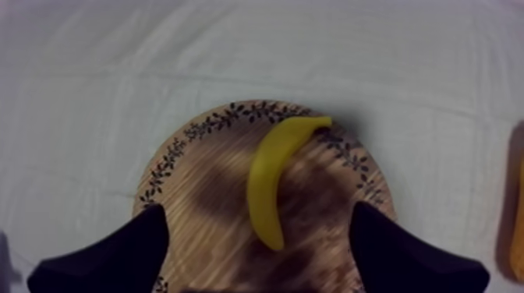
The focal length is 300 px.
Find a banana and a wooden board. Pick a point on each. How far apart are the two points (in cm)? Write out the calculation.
Banana: at (274, 178), depth ≈ 29.9 cm
Wooden board: at (199, 202), depth ≈ 33.8 cm
Gap across the image ≈ 9.1 cm
Depth gap = 33.8 − 29.9 = 3.9 cm
Total distance = √(gap across the image² + depth gap²) = √(9.1² + 3.9²) = 9.9 cm
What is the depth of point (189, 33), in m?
0.373
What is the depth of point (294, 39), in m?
0.354
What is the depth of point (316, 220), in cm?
31.8
